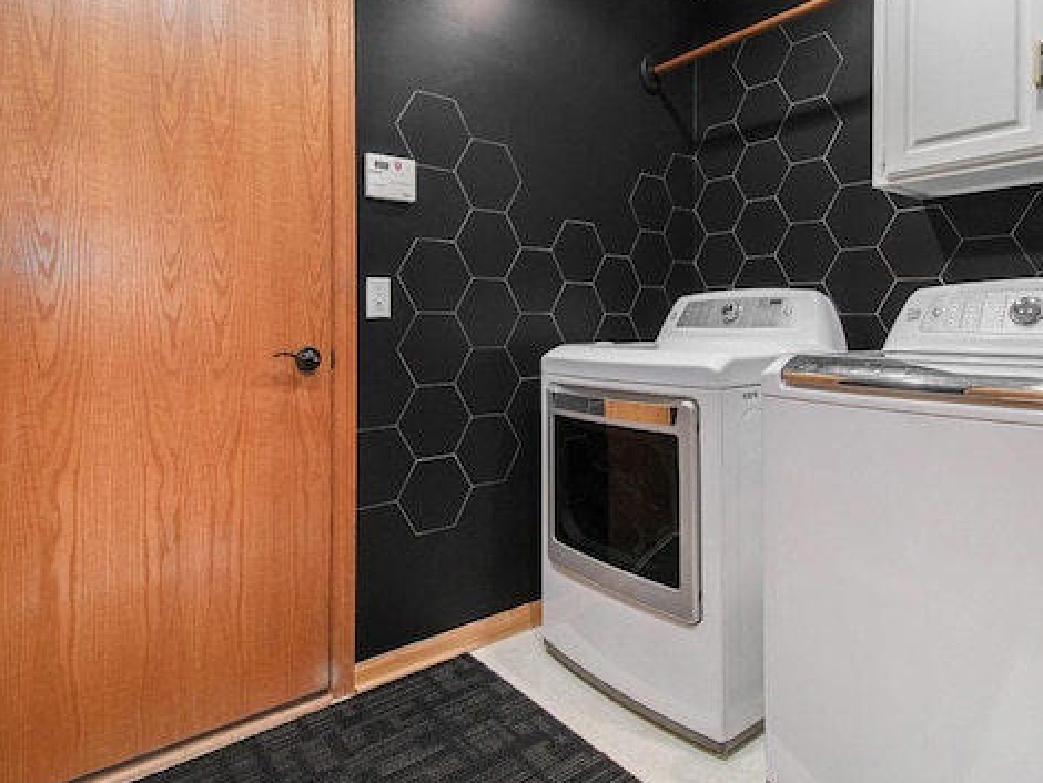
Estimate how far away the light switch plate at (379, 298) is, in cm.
190.4
